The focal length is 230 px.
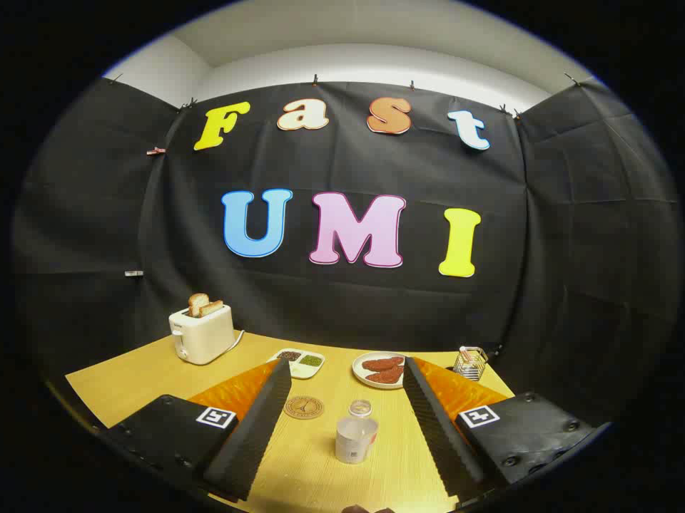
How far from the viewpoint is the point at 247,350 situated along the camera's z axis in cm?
67.1

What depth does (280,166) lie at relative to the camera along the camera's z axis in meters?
0.88

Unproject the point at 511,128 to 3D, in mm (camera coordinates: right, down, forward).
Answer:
(882, -804, 808)

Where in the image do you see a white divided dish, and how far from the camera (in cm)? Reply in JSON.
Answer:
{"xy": [301, 362], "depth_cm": 61.4}

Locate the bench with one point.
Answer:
(125, 388)

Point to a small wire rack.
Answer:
(472, 362)

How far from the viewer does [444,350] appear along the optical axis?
32.45 inches

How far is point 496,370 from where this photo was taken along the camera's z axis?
0.80m

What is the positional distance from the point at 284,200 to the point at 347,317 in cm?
57.1

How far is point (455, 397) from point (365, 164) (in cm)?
92.1

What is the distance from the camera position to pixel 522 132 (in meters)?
0.77

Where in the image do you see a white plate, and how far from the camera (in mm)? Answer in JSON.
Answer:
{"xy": [359, 372], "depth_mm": 567}

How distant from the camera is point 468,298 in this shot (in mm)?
822

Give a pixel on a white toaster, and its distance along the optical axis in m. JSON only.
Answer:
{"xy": [202, 334], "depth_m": 0.528}

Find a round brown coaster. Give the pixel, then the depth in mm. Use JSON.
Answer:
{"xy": [304, 407], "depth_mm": 394}

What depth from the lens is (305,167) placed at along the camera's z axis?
0.87 m

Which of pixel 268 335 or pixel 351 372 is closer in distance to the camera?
pixel 351 372

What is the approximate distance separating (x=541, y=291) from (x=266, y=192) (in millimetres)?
1228

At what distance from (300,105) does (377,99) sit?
14.22 inches

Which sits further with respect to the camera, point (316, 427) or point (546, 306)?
point (546, 306)

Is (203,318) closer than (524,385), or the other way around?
(203,318)

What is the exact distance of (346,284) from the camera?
0.85 meters

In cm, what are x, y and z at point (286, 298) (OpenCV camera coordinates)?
(-21.7, 18.2, 86.9)
